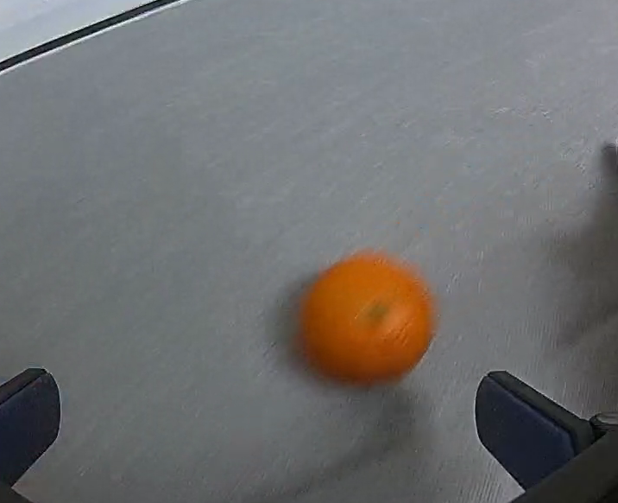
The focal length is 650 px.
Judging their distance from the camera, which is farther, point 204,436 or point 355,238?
point 355,238

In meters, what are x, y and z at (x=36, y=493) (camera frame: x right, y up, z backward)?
(-0.078, -0.071, -0.165)

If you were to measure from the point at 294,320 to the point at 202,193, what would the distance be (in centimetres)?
5.5

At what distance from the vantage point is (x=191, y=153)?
0.222m

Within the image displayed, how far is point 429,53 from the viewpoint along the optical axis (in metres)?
0.246

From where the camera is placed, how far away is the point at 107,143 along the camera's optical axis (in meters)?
0.224

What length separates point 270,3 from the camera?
0.852ft

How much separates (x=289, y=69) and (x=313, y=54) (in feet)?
0.043

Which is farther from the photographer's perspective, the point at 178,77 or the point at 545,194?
the point at 178,77

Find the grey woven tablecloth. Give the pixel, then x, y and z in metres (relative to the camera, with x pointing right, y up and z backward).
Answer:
[204,161], at (-0.037, 0.031, -0.221)

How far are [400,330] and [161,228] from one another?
86mm

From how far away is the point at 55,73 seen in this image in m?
0.241

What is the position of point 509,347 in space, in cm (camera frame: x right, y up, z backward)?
(6.1, -2.9, -18.9)

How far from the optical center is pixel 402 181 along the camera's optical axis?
217 millimetres

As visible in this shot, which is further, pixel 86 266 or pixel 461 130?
pixel 461 130

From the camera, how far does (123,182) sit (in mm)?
216

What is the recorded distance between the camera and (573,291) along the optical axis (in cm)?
19.7

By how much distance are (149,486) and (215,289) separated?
0.209 feet
